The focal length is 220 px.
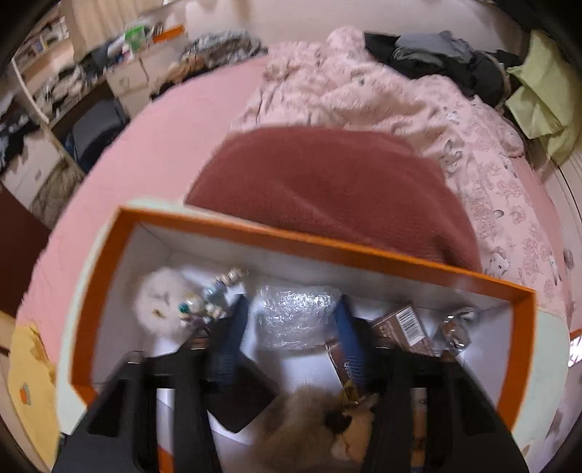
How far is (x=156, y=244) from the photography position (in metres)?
0.138

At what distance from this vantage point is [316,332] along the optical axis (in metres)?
0.115

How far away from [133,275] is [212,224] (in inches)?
2.90

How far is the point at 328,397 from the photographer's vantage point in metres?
0.104

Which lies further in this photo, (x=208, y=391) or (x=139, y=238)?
(x=139, y=238)

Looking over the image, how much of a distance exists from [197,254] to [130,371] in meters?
0.098

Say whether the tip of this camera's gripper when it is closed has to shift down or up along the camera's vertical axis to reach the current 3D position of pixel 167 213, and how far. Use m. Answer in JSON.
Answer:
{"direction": "up", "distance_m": 0.052}

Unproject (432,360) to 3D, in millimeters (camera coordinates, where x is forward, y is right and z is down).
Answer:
(63, 53, 45)

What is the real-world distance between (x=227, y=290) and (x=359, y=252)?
0.086 meters

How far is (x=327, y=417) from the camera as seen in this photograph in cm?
9.6

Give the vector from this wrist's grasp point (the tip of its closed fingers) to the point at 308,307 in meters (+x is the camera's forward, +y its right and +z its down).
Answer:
(-0.009, 0.009, 0.000)

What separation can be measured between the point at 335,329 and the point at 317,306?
0.053 ft

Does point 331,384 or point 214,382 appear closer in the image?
point 214,382

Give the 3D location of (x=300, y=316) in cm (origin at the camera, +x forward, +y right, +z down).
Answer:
(11.9, 0.5, 4.1)

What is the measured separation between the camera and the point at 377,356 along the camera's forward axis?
0.070 metres

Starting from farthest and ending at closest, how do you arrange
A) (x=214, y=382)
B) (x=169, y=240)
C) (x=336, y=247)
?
(x=169, y=240) → (x=336, y=247) → (x=214, y=382)

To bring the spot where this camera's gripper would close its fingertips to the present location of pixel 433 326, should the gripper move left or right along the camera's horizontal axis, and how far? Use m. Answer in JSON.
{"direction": "right", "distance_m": 0.091}

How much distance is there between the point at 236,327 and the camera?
9.4 cm

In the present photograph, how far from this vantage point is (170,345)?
123 mm

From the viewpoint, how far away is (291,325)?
0.388 ft

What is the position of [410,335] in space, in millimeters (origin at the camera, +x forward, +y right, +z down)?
(109, 70, 55)

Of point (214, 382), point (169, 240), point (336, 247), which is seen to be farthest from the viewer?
point (169, 240)

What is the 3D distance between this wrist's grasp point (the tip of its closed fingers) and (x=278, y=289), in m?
0.012

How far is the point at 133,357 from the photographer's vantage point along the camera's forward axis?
0.206 ft

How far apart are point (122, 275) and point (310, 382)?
0.435 ft

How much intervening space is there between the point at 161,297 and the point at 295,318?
8.3 centimetres

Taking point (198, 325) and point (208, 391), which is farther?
point (198, 325)
